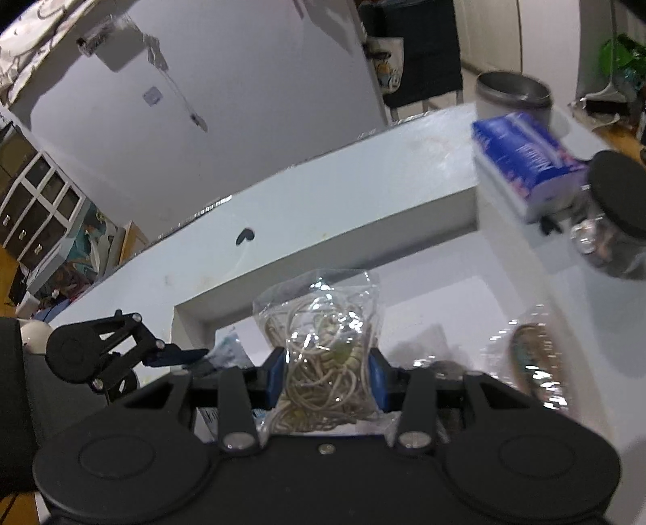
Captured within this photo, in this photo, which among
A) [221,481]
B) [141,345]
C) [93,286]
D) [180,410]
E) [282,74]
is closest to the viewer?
[221,481]

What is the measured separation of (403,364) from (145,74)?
1043mm

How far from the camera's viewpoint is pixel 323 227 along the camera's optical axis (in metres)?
0.341

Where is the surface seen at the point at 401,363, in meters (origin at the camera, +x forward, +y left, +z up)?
(0.237, -0.059, -0.068)

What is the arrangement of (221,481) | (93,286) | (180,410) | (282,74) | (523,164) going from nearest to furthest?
(221,481)
(180,410)
(523,164)
(93,286)
(282,74)

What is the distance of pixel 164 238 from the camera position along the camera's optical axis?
1.481 ft

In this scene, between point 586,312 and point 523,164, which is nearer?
point 586,312

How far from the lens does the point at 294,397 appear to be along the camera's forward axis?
4.98 inches

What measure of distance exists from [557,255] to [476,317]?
0.376ft

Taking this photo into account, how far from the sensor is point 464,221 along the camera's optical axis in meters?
0.269

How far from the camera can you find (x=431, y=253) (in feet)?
0.907

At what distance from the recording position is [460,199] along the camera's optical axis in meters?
0.249

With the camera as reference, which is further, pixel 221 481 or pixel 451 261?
pixel 451 261

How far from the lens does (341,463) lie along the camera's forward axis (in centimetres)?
5.0

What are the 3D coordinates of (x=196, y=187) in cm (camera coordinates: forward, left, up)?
(104.5, 51.7, 36.2)

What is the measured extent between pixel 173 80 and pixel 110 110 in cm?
25.1

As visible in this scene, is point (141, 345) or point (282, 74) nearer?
point (141, 345)

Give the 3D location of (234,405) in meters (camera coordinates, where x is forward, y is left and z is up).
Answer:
(0.069, 0.024, -0.032)

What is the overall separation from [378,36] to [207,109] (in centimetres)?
64.8

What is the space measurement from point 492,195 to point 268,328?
0.922ft

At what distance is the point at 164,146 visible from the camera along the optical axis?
2.868 ft

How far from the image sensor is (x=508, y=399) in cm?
6.9

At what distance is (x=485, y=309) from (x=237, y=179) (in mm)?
1059
